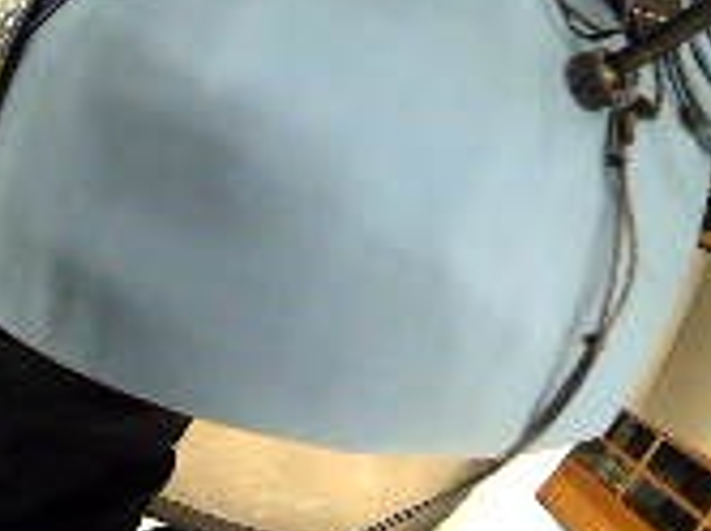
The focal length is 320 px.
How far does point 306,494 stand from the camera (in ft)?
3.399

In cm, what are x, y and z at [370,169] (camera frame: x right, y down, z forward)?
(0.6, -3.8, 12.6)

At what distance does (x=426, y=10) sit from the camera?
0.117m

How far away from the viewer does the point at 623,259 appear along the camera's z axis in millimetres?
168

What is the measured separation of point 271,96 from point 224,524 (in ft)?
5.270

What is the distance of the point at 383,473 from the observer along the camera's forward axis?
105.0 cm

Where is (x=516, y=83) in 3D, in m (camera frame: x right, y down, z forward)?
(0.078, -0.087, 0.133)

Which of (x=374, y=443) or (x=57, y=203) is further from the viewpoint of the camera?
(x=374, y=443)

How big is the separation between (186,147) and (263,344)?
8.5cm

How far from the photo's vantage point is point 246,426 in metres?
0.138

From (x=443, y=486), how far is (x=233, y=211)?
4.573 ft

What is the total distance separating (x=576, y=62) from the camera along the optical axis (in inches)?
5.27

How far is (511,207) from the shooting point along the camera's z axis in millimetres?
143

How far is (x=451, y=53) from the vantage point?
4.85 inches

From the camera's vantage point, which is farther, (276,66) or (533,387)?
(533,387)

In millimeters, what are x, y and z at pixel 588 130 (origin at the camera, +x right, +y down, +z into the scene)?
(130, -74, 147)

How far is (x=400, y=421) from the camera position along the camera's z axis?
0.150 m

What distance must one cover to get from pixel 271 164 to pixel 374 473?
1.222 metres

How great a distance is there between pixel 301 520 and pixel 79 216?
1.433 meters

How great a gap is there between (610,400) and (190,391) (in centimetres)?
26.9
